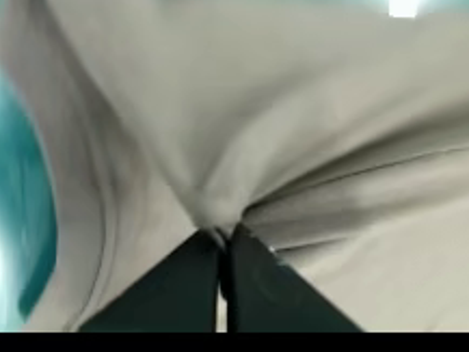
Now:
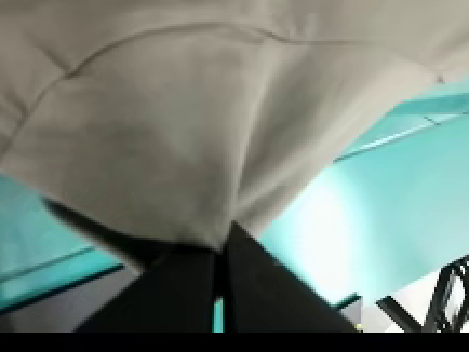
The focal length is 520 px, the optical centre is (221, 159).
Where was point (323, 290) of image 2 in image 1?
out of view
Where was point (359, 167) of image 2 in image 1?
out of view
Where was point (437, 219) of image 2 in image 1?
out of view
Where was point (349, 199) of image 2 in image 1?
out of view
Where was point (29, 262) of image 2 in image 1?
out of view
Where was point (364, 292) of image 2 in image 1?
out of view
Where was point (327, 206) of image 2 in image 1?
out of view
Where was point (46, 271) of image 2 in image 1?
out of view
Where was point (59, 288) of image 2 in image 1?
out of view
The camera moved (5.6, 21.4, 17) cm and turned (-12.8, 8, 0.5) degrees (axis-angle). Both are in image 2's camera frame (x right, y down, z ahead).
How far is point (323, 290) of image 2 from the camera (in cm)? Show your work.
In image 1: out of view, so can't triangulate
Estimated depth ≈ 42.4 cm
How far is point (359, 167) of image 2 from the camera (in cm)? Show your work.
In image 1: out of view, so can't triangulate
Estimated depth ≈ 38.7 cm
